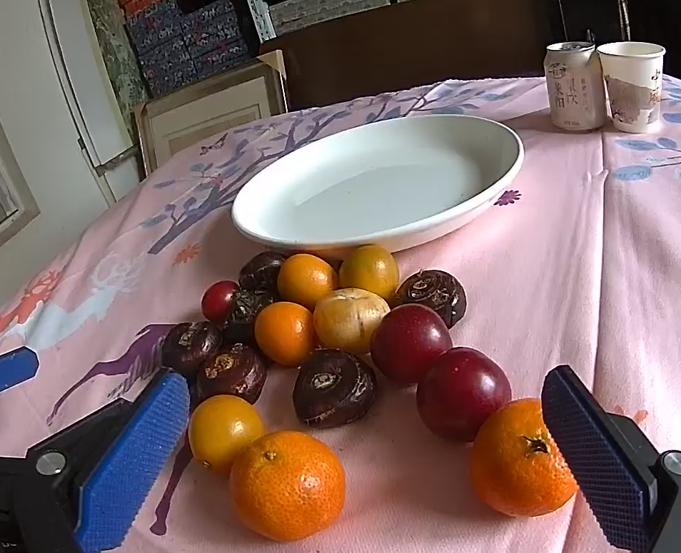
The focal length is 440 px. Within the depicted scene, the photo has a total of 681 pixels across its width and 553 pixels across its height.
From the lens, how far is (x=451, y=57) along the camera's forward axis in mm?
1117

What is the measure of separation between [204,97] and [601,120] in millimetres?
1326

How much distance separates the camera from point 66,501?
0.201 ft

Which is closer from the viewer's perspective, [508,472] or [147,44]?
[508,472]

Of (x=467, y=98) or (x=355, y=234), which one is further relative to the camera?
(x=467, y=98)

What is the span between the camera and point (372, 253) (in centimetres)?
26.4

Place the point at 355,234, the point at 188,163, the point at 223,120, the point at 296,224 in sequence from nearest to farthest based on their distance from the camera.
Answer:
the point at 355,234
the point at 296,224
the point at 188,163
the point at 223,120

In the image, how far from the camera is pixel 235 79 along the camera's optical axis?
131.8 cm

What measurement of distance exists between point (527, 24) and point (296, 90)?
73.9 centimetres

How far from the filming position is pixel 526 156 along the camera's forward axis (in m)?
0.379

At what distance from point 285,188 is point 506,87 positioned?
0.375 metres

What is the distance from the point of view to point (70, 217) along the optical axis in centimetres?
132.6

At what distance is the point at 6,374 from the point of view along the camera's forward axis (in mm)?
191

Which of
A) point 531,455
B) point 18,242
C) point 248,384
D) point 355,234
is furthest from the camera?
point 18,242

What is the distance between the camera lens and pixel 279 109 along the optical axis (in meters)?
1.308

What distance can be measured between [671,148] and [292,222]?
357mm

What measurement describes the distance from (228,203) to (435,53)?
0.935 m

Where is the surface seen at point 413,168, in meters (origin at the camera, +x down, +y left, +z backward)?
(-0.103, -0.070, -0.410)

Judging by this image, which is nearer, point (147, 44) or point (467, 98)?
point (467, 98)

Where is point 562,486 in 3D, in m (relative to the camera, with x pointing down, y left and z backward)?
(0.071, -0.072, -0.121)

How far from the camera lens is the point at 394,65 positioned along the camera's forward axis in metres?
1.187

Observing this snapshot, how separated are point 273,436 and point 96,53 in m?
1.720

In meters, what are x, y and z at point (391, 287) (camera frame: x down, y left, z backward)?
(0.006, -0.030, -0.262)
